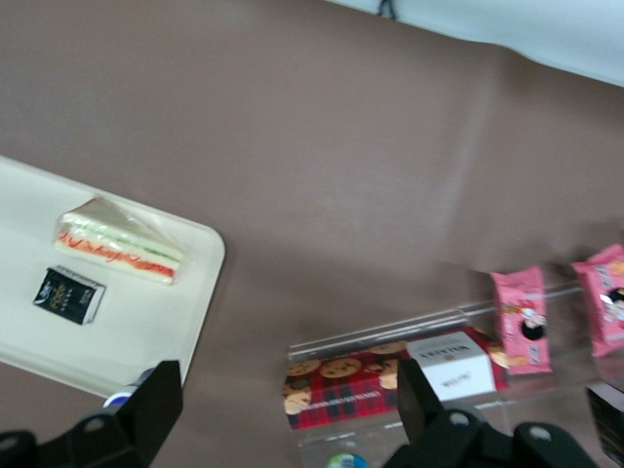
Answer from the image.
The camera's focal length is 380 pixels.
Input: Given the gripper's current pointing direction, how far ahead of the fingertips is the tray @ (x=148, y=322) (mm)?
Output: 342 mm
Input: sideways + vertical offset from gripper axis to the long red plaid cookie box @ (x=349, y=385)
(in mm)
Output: 43 mm to the right / 134 mm down
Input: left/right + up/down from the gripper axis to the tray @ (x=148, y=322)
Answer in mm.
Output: 221 mm to the left / 111 mm down
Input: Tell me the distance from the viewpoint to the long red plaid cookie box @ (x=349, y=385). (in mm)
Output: 391 mm
